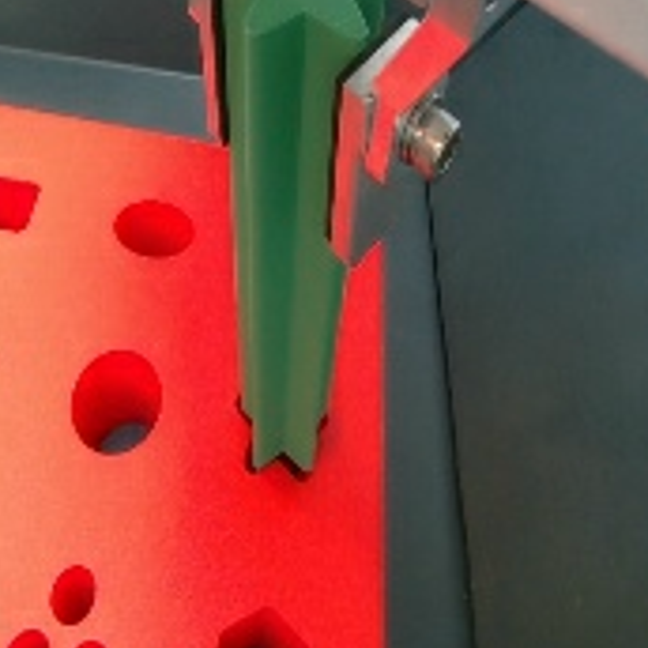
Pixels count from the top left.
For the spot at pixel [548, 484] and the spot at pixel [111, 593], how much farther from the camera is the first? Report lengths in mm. 62 mm
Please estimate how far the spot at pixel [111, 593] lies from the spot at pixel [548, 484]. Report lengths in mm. 180 mm
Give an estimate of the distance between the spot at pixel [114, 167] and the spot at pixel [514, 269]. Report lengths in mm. 206 mm
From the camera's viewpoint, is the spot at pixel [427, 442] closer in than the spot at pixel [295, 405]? No
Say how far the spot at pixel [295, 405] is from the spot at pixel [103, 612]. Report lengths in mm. 84 mm
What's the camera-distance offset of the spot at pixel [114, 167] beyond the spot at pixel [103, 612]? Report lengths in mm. 84 mm
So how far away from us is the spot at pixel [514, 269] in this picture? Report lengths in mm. 310 mm
